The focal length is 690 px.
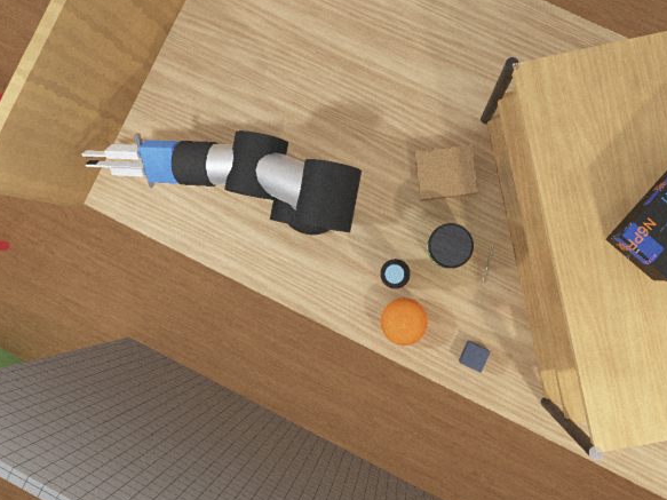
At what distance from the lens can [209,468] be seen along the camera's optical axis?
1339mm

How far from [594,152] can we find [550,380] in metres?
0.47

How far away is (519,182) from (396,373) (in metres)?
0.93

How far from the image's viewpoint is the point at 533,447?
179.6 cm

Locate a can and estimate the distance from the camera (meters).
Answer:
(450, 246), 1.104 meters

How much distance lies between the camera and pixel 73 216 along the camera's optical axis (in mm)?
1960

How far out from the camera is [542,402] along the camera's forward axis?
3.836 ft

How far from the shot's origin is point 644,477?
45.81 inches

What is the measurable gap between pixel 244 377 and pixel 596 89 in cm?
130.1

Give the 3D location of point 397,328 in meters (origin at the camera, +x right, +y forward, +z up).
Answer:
(0.108, 1.146, -0.132)

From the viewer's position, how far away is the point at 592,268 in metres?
0.86

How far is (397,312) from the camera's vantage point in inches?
45.23

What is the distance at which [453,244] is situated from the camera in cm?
110.4

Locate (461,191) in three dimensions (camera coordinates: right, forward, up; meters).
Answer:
(0.223, 1.182, 0.102)

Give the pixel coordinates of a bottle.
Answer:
(395, 274)

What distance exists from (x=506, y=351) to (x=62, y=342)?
130.2cm
